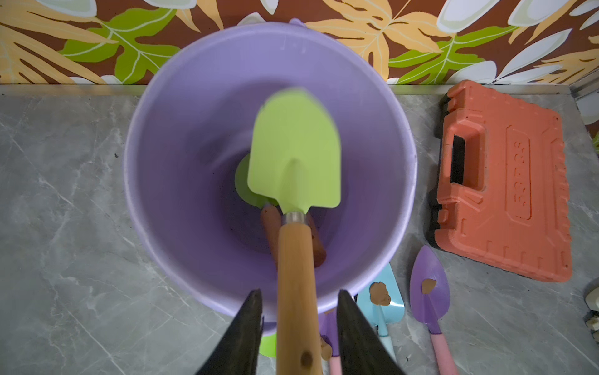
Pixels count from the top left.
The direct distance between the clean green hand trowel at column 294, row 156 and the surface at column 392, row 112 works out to 9cm.
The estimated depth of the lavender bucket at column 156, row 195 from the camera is 14cm.
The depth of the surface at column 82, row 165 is 30cm.
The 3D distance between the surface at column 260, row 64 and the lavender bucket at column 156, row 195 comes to 13cm.
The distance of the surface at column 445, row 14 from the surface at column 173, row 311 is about 53cm.
